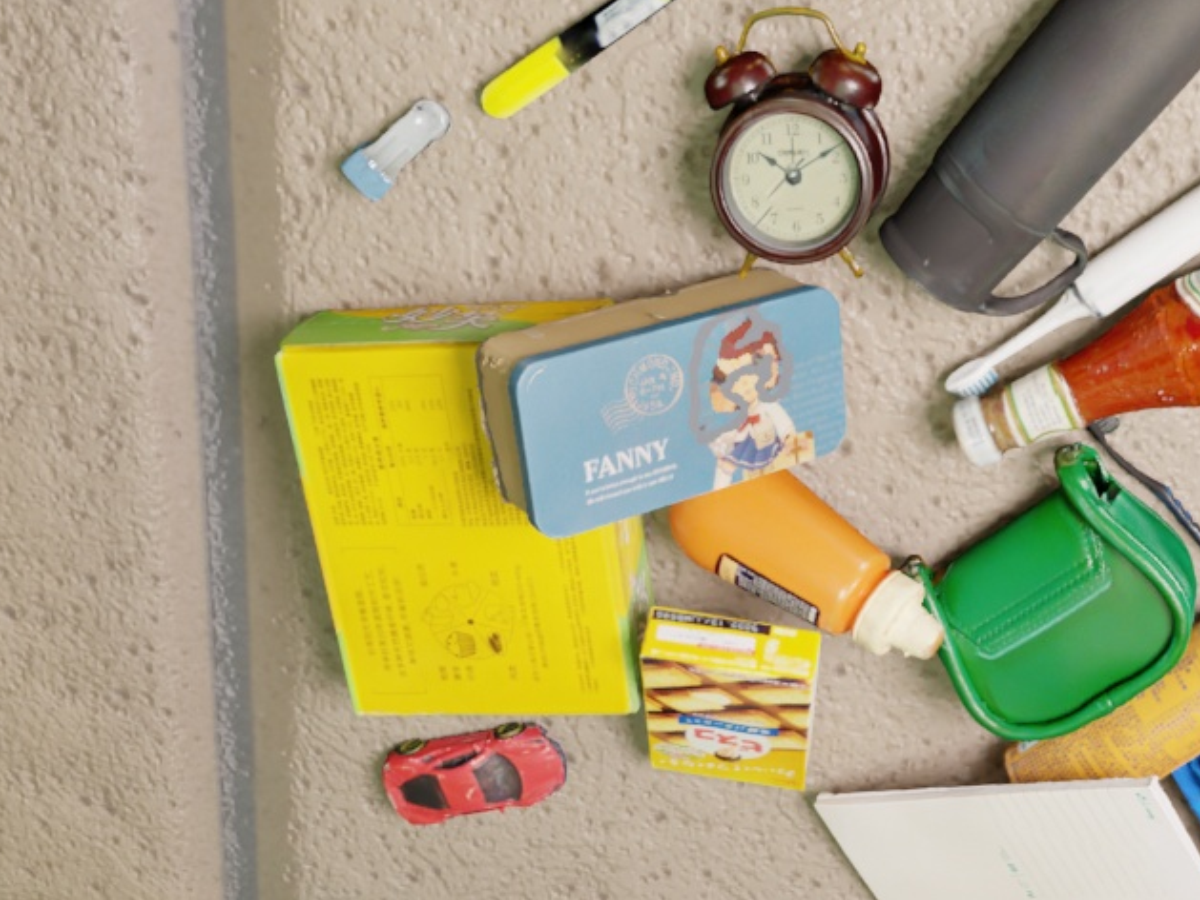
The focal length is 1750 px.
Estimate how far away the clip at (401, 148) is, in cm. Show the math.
Opposite edges: (354, 188), (439, 103)
Actual span ≈ 5.8 cm
Span in pixels = sqrt((439 - 354)^2 + (188 - 103)^2) = 120 px
Depth = focal length * actual span / span in pixels = 1750 * 5.8 / 120 = 84.6 cm
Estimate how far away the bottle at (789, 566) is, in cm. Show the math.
Opposite edges: (670, 507), (942, 646)
Actual span ≈ 15.1 cm
Span in pixels = sqrt((942 - 670)^2 + (646 - 507)^2) = 305 px
Depth = focal length * actual span / span in pixels = 1750 * 15.1 / 305 = 86.6 cm
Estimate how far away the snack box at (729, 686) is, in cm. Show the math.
Opposite edges: (641, 683), (812, 708)
Actual span ≈ 9.1 cm
Span in pixels = sqrt((812 - 641)^2 + (708 - 683)^2) = 173 px
Depth = focal length * actual span / span in pixels = 1750 * 9.1 / 173 = 92.1 cm
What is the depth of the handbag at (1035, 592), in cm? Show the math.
Opposite edges: (960, 703), (1176, 533)
Actual span ≈ 13.8 cm
Span in pixels = sqrt((1176 - 960)^2 + (703 - 533)^2) = 275 px
Depth = focal length * actual span / span in pixels = 1750 * 13.8 / 275 = 87.8 cm
